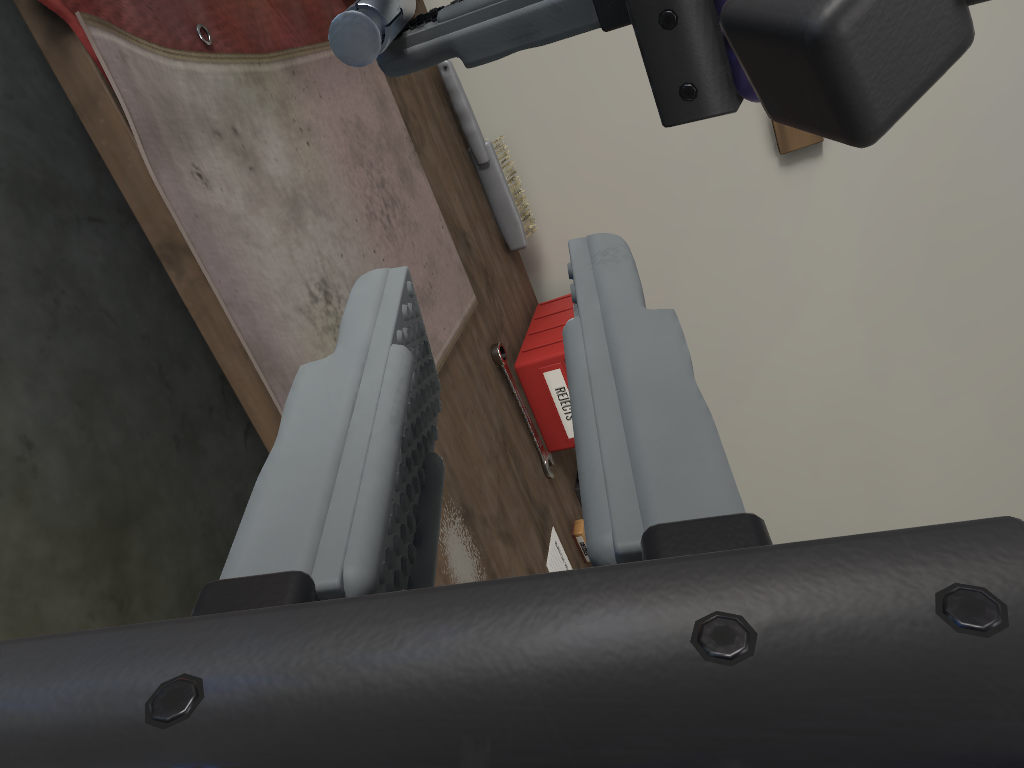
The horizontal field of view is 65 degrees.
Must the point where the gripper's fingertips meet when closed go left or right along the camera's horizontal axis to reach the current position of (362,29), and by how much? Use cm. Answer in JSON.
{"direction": "left", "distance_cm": 3.7}

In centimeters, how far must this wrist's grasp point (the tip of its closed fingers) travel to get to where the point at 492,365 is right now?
84.8

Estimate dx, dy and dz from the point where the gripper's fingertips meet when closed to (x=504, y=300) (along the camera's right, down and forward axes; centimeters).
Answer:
(-0.8, -10.3, 96.4)

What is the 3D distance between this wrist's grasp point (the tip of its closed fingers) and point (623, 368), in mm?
51

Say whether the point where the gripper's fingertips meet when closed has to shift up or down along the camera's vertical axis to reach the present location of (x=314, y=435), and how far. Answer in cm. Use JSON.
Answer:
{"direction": "down", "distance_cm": 2.0}

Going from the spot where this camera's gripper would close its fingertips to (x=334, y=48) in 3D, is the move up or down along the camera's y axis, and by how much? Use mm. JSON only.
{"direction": "up", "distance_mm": 76}

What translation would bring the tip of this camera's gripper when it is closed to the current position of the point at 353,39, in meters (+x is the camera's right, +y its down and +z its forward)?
(-0.039, -0.078, 0.058)

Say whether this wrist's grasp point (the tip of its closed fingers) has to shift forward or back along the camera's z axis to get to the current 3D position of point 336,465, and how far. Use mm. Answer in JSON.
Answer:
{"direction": "back", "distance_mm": 53}

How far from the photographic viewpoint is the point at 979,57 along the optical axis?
3.495 ft

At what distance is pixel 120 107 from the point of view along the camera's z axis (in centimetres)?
48.1

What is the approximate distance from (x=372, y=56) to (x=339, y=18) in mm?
12

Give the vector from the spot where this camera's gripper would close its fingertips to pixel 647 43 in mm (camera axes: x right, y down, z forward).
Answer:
(35, -70, 41)

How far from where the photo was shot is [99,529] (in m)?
1.142

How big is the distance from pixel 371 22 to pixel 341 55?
1.2 cm

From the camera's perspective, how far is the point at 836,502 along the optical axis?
1.407 m

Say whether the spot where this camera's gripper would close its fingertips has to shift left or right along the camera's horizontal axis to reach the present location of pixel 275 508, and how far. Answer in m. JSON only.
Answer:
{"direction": "left", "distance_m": 0.026}

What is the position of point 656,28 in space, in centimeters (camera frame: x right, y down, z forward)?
(3.4, -8.5, 19.1)

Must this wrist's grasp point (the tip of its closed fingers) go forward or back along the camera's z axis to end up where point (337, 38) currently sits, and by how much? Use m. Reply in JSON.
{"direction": "forward", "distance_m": 0.058}

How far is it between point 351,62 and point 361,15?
0.48 inches

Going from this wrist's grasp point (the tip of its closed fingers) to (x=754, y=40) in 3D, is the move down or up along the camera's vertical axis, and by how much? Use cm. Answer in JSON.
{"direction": "up", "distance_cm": 3.7}
